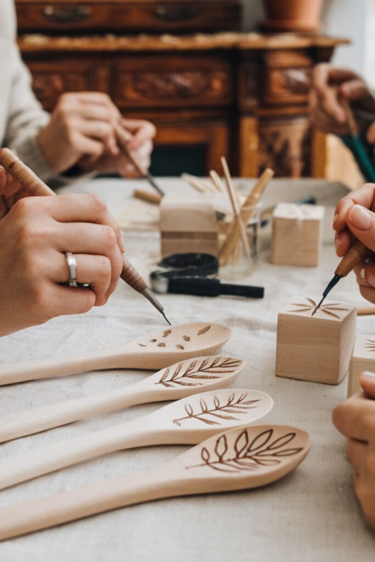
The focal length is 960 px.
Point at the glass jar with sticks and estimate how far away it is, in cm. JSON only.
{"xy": [242, 229], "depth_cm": 117.6}
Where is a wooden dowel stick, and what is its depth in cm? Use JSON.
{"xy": [235, 207], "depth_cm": 116.1}
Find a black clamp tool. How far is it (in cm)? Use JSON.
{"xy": [196, 278], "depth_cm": 112.9}
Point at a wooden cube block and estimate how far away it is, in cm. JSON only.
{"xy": [315, 341], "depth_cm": 93.0}
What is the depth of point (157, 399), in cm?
88.4
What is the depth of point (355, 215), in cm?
94.7
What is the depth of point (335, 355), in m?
0.924
